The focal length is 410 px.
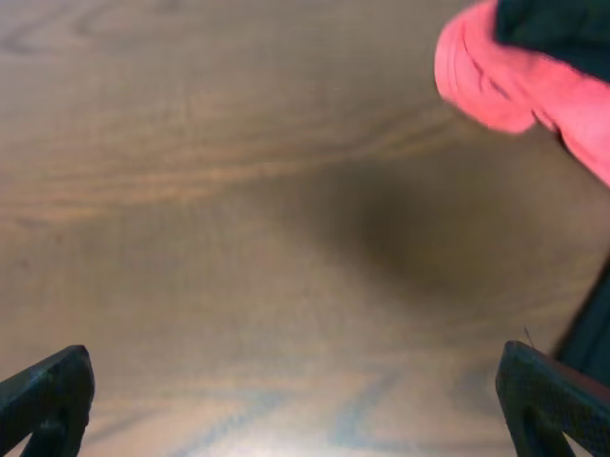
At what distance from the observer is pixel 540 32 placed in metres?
0.35

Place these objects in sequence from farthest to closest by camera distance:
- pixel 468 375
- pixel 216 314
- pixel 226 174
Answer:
1. pixel 226 174
2. pixel 216 314
3. pixel 468 375

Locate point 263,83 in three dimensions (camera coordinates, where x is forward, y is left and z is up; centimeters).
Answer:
(41.1, 4.2, 14.6)

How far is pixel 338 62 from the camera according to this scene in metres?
0.41

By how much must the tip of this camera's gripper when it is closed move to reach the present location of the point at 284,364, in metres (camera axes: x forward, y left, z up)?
(0.225, 0.013, -0.072)

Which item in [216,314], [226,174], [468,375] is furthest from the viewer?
[226,174]

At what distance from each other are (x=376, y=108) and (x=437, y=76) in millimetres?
64

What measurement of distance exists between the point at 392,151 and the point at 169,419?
0.29 m

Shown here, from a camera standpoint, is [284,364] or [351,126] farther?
[351,126]

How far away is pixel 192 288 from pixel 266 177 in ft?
0.39

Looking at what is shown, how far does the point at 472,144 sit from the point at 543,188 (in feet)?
0.22

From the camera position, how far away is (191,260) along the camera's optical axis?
35.6cm

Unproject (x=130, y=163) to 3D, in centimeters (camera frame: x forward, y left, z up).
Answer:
(39.7, 17.1, 6.4)

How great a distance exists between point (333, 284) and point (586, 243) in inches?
7.87

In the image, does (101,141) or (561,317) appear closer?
(561,317)

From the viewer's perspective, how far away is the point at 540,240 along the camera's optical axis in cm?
33.1

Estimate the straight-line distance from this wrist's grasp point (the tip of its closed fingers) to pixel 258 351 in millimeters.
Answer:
241

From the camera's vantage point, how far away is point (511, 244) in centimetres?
33.3

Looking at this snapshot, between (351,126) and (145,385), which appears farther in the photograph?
(351,126)

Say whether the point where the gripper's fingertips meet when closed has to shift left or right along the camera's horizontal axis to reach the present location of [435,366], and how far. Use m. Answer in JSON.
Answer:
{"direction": "right", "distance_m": 0.100}

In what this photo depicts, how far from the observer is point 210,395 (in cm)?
31.8

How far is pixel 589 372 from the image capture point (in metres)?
0.29

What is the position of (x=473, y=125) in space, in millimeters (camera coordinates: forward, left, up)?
(371, -150, 92)

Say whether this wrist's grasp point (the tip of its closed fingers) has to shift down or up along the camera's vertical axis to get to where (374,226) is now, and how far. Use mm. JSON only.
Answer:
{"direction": "up", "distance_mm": 36}

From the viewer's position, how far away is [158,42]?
0.45 metres

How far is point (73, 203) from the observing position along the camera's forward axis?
0.39 metres

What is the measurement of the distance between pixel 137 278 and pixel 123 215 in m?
0.07
